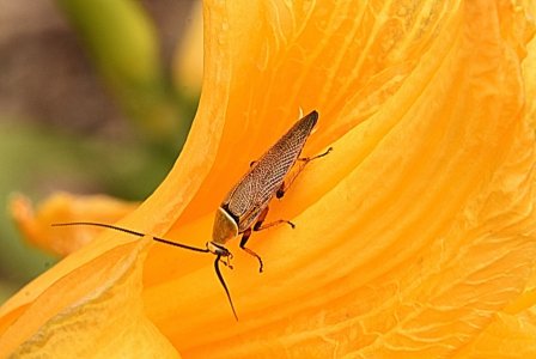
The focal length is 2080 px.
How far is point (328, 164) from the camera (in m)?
0.18
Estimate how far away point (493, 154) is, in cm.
16.6
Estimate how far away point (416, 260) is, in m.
0.17
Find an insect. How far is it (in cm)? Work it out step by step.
Pixel: (249, 198)
Edge pixels: (182, 248), (316, 121)
Size in the image = sqrt((316 - 182)**2 + (248 - 121)**2) = 185 px
Actual size ~ 1.6 cm
Distance = focal length * actual size / size in the image = 2080 * 1.6 / 185 = 18.0 cm
